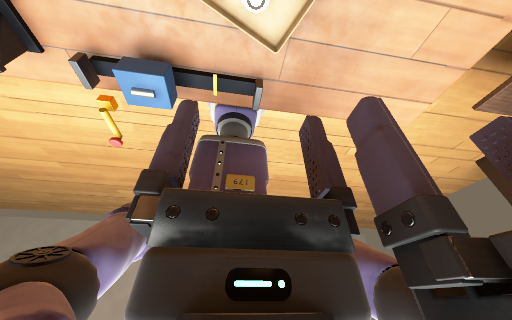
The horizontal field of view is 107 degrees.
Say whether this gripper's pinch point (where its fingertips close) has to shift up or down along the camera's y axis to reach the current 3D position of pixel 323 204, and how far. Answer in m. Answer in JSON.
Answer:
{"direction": "down", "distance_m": 0.045}

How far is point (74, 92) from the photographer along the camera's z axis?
1.374 m

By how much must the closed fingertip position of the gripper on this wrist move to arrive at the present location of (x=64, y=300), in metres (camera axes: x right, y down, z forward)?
(-0.127, 0.123, 0.002)

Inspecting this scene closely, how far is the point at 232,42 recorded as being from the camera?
37.3 cm

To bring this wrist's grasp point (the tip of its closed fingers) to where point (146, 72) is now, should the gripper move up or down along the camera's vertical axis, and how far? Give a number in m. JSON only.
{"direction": "up", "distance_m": 0.132}

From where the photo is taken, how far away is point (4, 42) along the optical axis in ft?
1.088

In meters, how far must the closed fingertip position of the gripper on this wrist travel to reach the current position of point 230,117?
0.491

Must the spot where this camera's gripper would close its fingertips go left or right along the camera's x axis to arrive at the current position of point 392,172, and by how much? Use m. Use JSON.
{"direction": "right", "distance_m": 0.050}

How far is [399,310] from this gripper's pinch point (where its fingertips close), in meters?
0.224

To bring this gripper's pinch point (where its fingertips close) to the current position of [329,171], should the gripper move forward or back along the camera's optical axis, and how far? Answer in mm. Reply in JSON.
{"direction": "back", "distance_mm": 30}

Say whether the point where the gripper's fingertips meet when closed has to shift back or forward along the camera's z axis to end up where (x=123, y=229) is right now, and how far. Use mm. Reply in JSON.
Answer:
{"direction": "forward", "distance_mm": 134}

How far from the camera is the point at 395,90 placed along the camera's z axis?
1.499ft

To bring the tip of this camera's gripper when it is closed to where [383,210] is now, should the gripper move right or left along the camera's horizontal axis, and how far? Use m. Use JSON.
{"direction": "right", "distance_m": 0.049}

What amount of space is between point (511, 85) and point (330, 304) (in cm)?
149.9

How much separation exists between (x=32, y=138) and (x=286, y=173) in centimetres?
249.5

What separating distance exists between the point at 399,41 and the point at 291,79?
213mm

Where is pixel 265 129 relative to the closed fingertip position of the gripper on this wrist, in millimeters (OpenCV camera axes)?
(85, -238, 1540)

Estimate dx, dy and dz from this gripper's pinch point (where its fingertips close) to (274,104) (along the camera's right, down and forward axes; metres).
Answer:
(0.050, -0.114, 0.363)

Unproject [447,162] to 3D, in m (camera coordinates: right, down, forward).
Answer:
(2.063, 0.027, 2.057)

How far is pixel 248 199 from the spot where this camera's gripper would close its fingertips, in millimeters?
71
